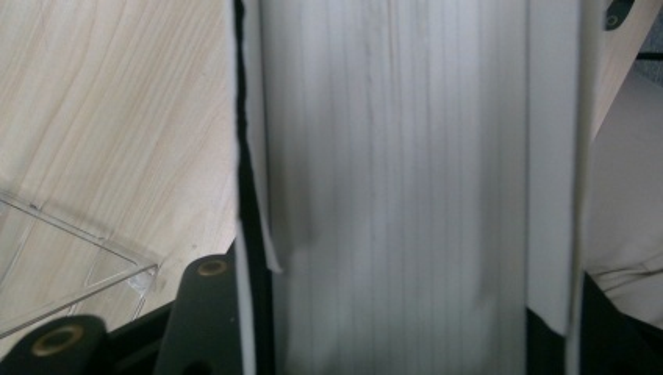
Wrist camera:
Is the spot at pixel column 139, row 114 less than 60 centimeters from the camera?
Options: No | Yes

Yes

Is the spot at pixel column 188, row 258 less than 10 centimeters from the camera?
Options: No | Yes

No

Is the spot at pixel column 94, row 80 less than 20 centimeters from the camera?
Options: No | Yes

No

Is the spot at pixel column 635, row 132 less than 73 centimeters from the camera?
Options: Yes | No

Yes

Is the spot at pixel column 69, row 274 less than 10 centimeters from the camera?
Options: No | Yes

No

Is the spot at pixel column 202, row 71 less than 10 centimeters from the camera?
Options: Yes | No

No

